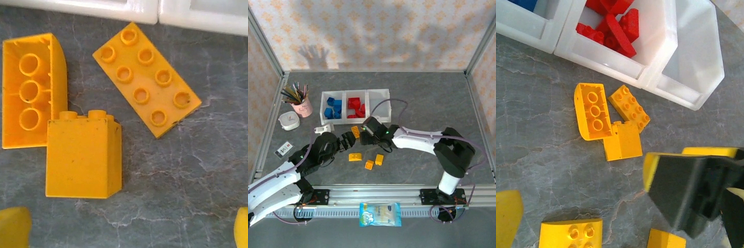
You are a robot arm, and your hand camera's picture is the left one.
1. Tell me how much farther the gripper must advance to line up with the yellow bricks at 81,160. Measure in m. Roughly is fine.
0.03
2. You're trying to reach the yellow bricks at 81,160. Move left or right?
left
